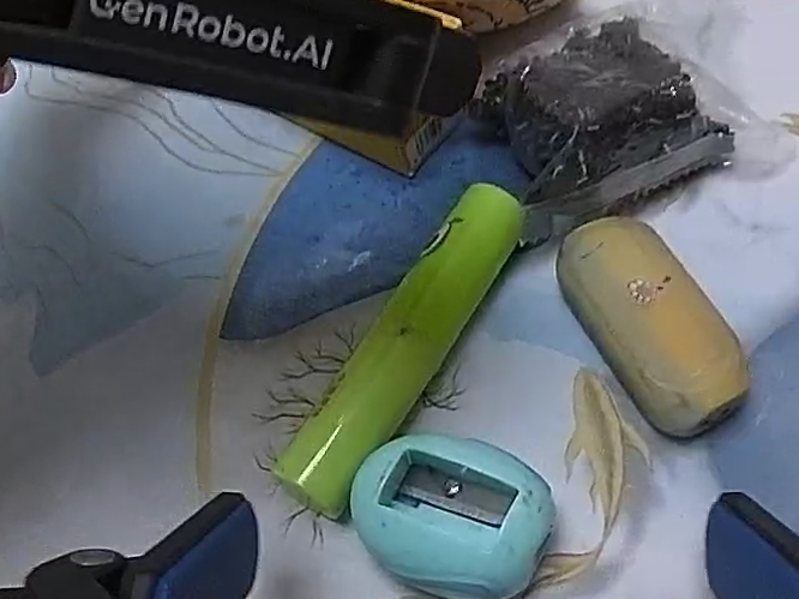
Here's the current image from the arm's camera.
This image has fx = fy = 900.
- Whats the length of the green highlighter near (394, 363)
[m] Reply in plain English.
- From one end to the other, the green highlighter near (394, 363) is roughly 0.081 m.
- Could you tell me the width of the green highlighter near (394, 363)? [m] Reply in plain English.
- The real width of the green highlighter near (394, 363) is roughly 0.017 m.
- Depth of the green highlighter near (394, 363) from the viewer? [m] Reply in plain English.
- The range from the camera to the green highlighter near (394, 363) is 0.186 m.
